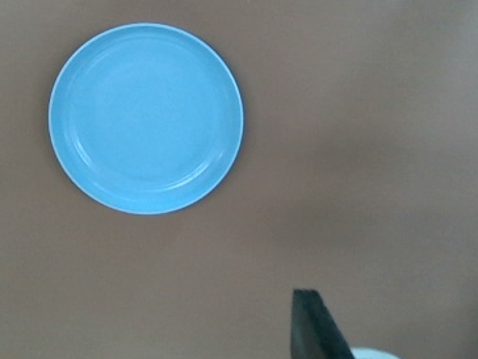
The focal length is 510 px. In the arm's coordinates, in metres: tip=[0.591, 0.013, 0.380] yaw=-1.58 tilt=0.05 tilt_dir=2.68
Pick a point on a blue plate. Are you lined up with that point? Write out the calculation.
Blue plate: at (146, 115)
Where the gripper would land: (173, 117)
Gap right in the image ≈ -0.028 m
Gap up in the image ≈ 0.002 m
Image right, in the arm's axes = (cos(yaw), sin(yaw)) = (cos(-1.58), sin(-1.58)) = (-0.009, -1.000)
Image up, in the arm's axes = (-sin(yaw), cos(yaw)) = (1.000, -0.009)
Move = gap right × image right + gap up × image up = -0.028 × (-0.009, -1.000) + 0.002 × (1.000, -0.009) = (0.002, 0.028) m
Goal = tip + move = (0.591, 0.013) + (0.002, 0.028) = (0.593, 0.041) m
Distance to move = √(0.002² + 0.028²) = 0.028 m
Lined up (within 0.02 m)? 0.028 ≥ 0.02, so no
